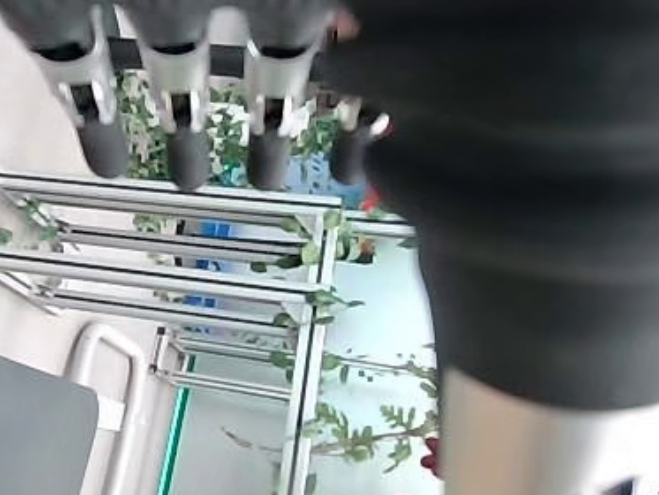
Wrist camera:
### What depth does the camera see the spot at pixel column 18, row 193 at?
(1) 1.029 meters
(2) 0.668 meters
1

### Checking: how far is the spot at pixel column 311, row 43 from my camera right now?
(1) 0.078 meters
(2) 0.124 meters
2

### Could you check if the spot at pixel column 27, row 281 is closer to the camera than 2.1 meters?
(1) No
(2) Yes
2

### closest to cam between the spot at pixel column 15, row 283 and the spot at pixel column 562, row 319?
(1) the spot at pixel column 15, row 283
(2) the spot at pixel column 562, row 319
2

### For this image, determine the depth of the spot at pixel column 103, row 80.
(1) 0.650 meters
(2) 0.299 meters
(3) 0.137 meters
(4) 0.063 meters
3

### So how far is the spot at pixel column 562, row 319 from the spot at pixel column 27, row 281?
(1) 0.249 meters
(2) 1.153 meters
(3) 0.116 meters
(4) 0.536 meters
2

